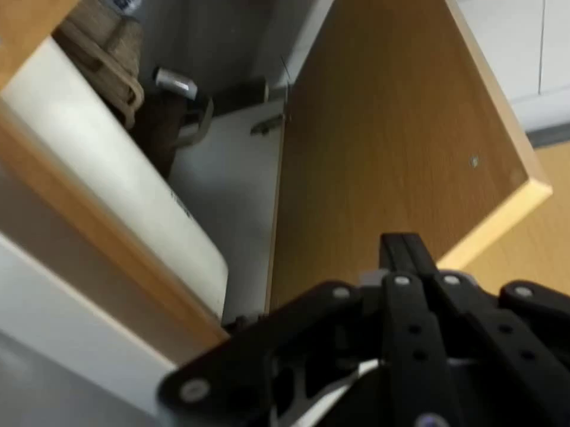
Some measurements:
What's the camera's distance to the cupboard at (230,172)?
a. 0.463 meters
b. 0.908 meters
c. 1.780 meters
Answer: b
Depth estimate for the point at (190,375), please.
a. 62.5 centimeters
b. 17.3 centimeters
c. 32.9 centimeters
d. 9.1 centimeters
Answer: d
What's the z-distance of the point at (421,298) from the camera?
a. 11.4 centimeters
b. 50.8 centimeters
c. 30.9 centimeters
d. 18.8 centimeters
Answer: a
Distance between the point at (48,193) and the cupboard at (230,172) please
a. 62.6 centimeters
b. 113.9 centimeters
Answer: a
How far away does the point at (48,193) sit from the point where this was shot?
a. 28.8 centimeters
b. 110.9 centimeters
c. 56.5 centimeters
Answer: a
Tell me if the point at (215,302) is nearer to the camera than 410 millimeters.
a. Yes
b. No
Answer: b
